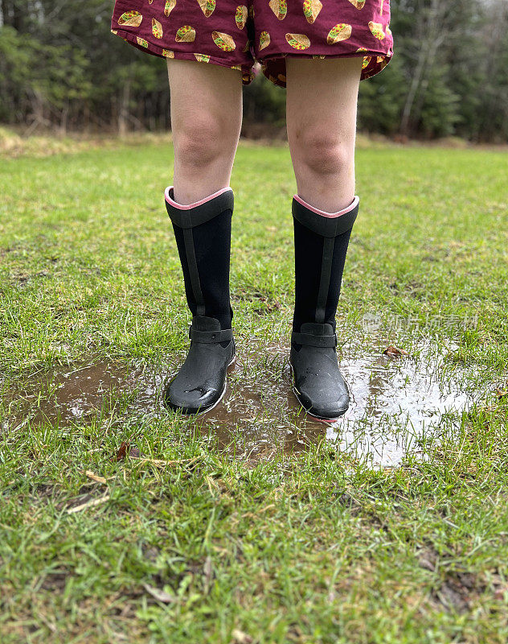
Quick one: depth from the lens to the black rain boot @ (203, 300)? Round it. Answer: about 123 cm
